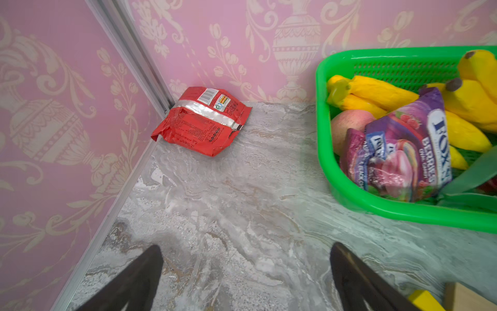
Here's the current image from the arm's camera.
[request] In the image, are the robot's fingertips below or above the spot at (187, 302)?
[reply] The robot's fingertips appear above the spot at (187, 302) in the image.
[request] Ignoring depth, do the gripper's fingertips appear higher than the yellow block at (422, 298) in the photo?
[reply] Yes.
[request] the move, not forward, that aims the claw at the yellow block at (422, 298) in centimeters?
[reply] I'd say 18.0cm right and 11.7cm down.
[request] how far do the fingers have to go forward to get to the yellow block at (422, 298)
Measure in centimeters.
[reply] 3.3cm along the approach axis.
